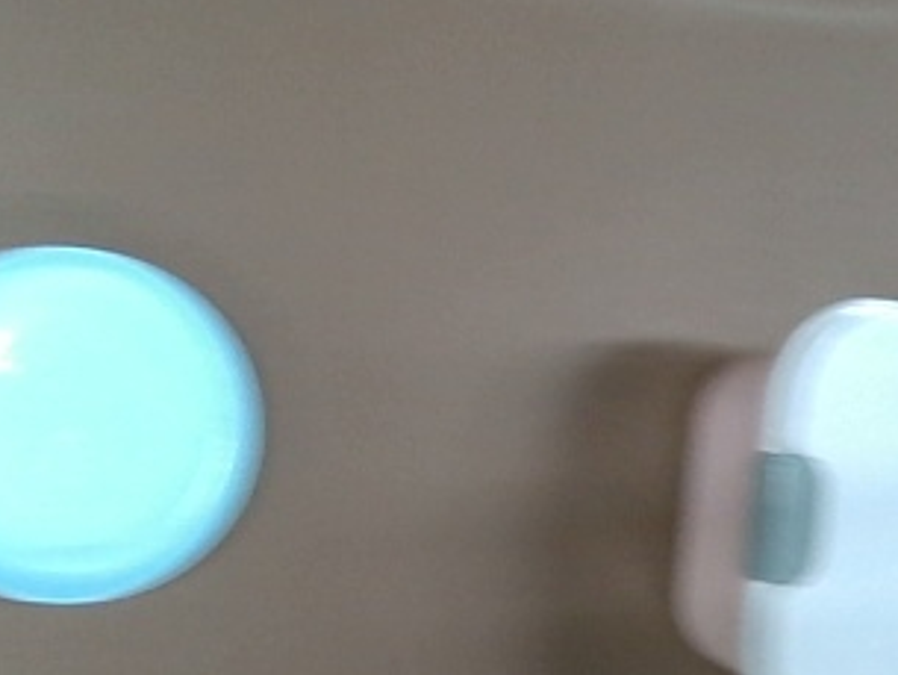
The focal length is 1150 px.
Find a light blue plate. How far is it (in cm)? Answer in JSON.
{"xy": [54, 402], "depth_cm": 59.9}
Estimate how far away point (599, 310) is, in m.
0.70
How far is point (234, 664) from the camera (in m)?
0.64
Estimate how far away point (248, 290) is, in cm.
63.6
